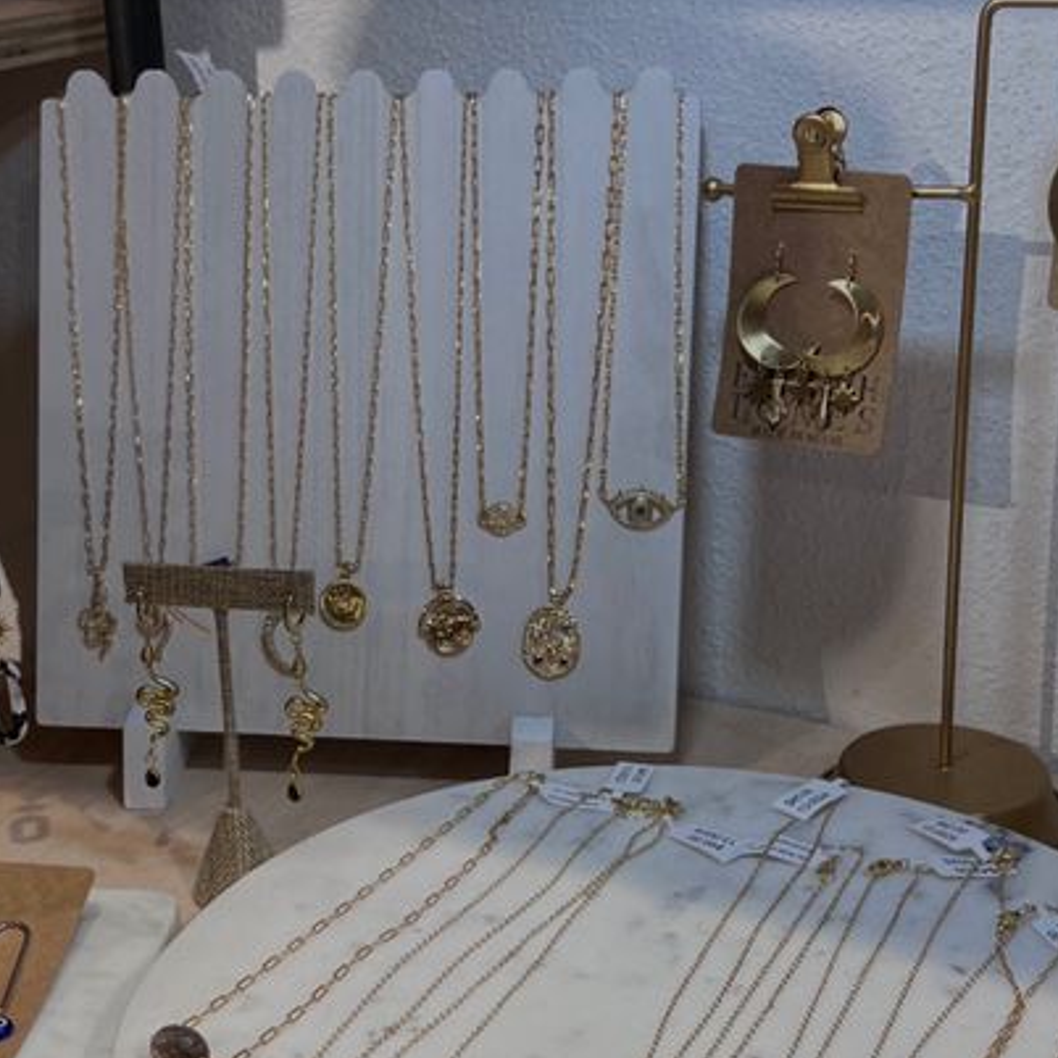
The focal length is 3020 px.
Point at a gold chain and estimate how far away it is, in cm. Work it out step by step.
Position in the image: (75, 356)
Opposite edges: (64, 103), (101, 656)
Apparent size = √((101 - 64)² + (656 - 103)²) = 554 px
Physical size ≈ 21.3 cm
Distance from the camera = focal length · physical size / apparent size = 3020 · 21.3 / 554 = 116.1 cm
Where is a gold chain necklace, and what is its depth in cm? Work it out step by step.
Position in the image: (559, 606)
Opposite edges: (548, 675), (617, 96)
Apparent size = √((617 - 548)² + (675 - 96)²) = 583 px
Physical size ≈ 21.7 cm
Distance from the camera = focal length · physical size / apparent size = 3020 · 21.7 / 583 = 112.4 cm
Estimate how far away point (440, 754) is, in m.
1.172
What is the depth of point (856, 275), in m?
1.043
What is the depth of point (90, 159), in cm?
114.0
